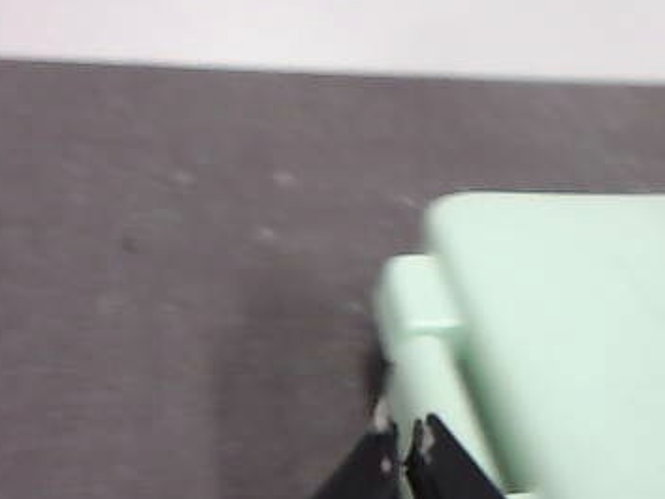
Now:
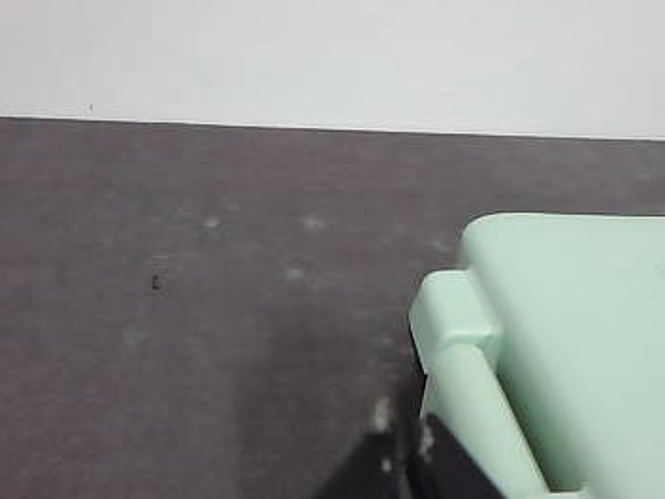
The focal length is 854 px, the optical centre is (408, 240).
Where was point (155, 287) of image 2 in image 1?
[128, 249]
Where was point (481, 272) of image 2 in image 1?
[444, 260]
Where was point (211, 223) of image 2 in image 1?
[183, 178]
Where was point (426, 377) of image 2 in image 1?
[390, 364]
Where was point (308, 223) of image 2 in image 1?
[279, 178]
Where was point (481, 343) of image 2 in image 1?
[444, 335]
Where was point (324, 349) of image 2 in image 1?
[296, 315]
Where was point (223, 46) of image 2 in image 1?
out of view
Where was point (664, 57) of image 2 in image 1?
[639, 0]
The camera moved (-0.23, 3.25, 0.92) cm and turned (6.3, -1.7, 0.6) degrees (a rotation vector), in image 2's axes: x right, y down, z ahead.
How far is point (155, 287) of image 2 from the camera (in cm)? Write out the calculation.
In image 1: (128, 249)
Lens distortion: small
Without the rotation = (128, 249) rotated by (-6.3, 1.7, -0.6) degrees = (154, 346)
Parallax in y = 346 - 287 = 59 px
Pixels from centre = 346 - 240 = 106 px
Depth = (focal length * move down - pixels from centre * move ahead) / parallax = (854 * 3.25 - 106 * 0.92) / 59 = (2775.5 - 97.52) / 59 = 2677.98 / 59 = 45.4 cm
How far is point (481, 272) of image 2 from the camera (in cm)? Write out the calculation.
In image 1: (444, 260)
Lens distortion: small
Without the rotation = (444, 260) rotated by (-6.3, 1.7, -0.6) degrees = (471, 354)
Parallax in y = 354 - 272 = 82 px
Pixels from centre = 354 - 240 = 114 px
Depth = (focal length * move down - pixels from centre * move ahead) / parallax = (854 * 3.25 - 114 * 0.92) / 82 = (2775.5 - 104.88) / 82 = 2670.62 / 82 = 32.6 cm
